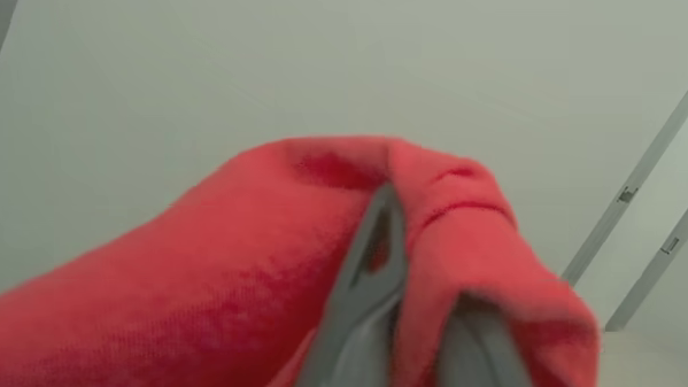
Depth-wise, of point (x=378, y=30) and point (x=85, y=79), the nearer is point (x=85, y=79).
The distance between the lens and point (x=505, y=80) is 78.2 cm.
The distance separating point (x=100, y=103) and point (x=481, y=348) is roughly 55.8 cm.
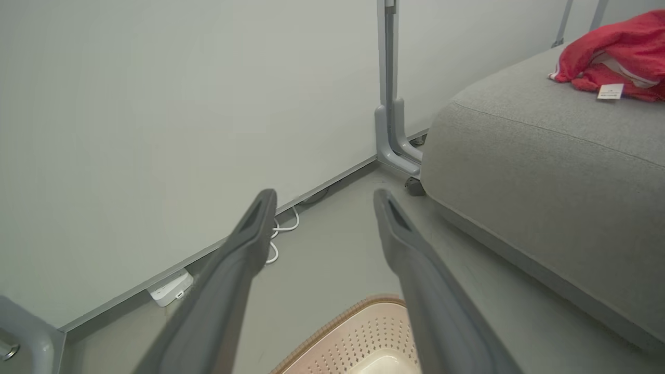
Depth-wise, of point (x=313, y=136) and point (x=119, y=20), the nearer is point (x=119, y=20).
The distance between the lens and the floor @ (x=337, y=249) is 67.2 cm.
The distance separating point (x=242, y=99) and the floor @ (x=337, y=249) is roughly 43.3 cm.
